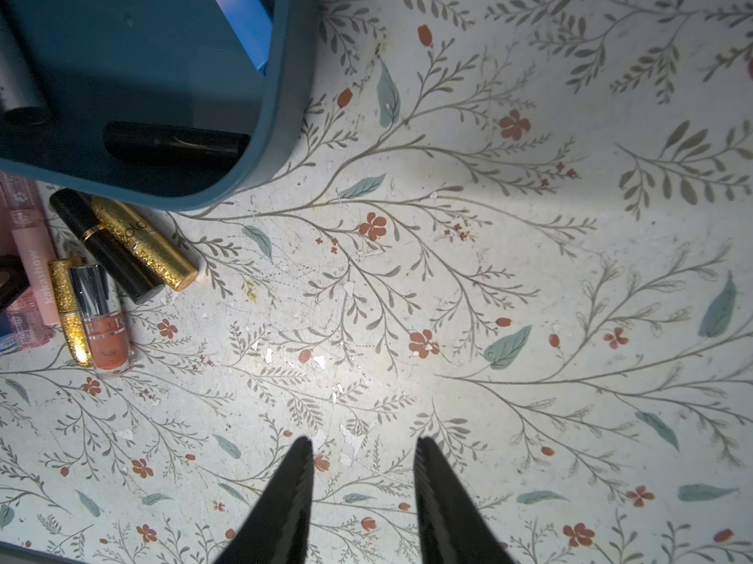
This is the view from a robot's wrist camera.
TCP-closest the pink gloss tube at pixel x=16, y=189 or the slim gold tube at pixel x=67, y=306 ... slim gold tube
